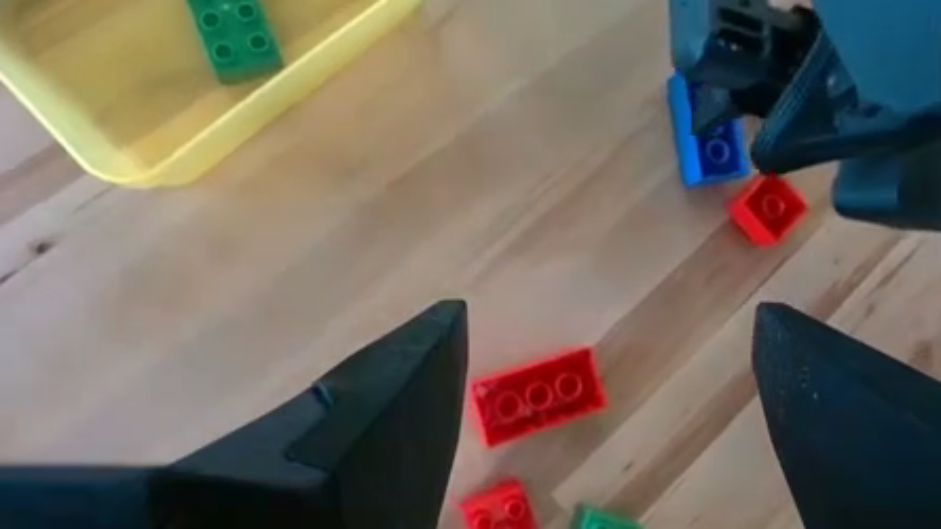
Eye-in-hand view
If the green block at x=240, y=41 were moved slightly rightward in the frame, would it get farther from the red block at x=529, y=398 in the image? Answer: no
Which way, right or left in the camera's view, would the blue brick at x=713, y=157 move if kicked on the side turned toward the red block at x=529, y=398? Answer: right
Pushing the green block at x=240, y=41 in a straight line until it touches the blue brick at x=713, y=157: which way does the green block at x=240, y=41 travel in the camera's view, right or left? Answer: right
Turn the image a quarter turn anticlockwise: which of the red block at x=529, y=398 or the blue brick at x=713, y=157 is then nearer the right-hand edge? Answer: the red block
